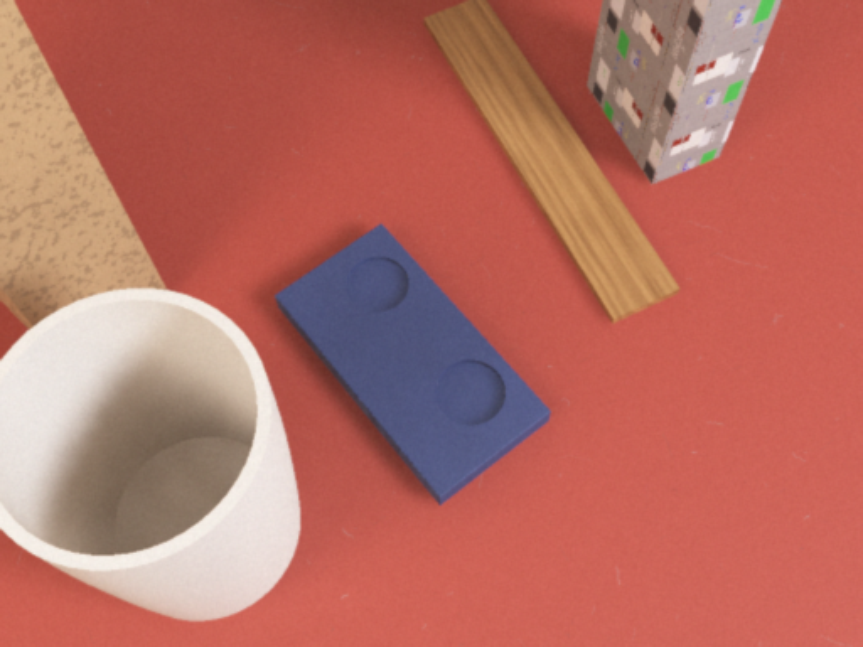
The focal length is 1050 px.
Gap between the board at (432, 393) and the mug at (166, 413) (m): 0.040
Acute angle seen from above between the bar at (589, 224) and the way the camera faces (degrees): 24
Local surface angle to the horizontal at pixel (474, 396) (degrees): 0
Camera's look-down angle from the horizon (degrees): 64
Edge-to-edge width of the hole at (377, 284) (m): 0.028
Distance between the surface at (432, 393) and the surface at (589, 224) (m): 0.112
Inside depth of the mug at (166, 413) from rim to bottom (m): 0.114
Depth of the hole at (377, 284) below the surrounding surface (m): 0.003
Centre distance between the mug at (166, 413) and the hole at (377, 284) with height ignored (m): 0.125
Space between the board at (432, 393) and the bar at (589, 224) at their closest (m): 0.052
